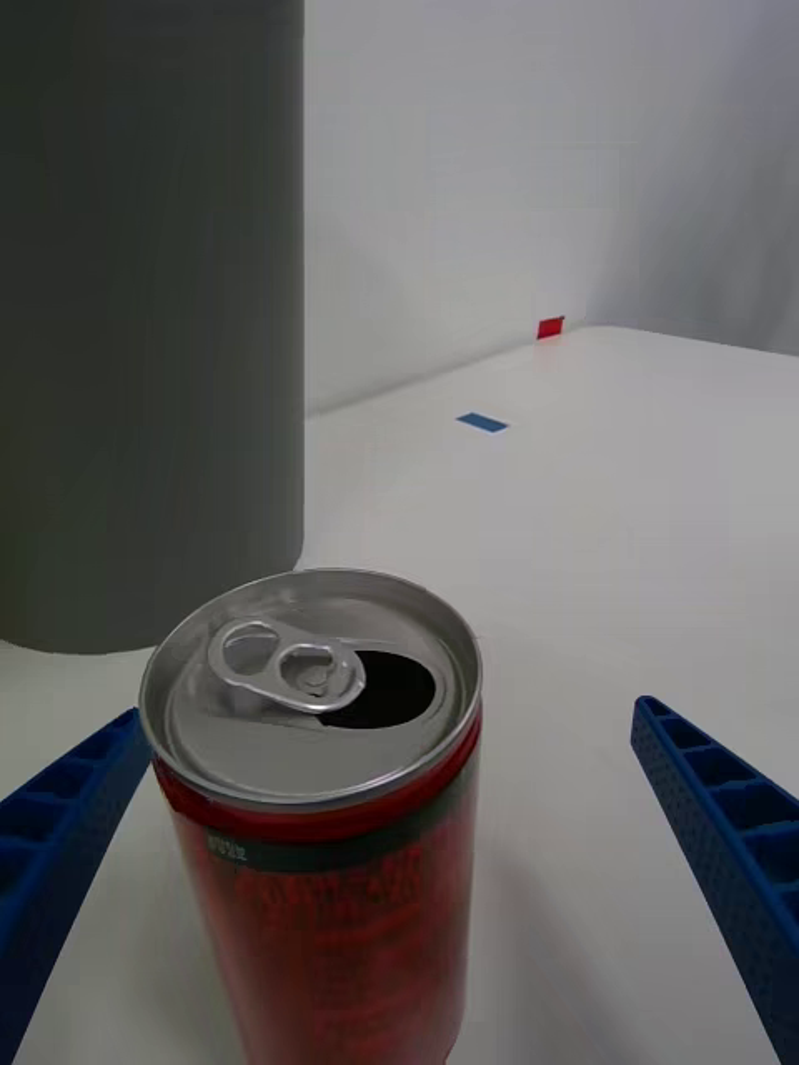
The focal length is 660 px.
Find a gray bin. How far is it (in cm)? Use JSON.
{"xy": [150, 202], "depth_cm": 18.9}
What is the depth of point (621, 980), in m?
0.155
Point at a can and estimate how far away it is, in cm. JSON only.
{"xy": [320, 777], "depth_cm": 8.5}
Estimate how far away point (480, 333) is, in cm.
61.0
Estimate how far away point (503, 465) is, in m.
0.415
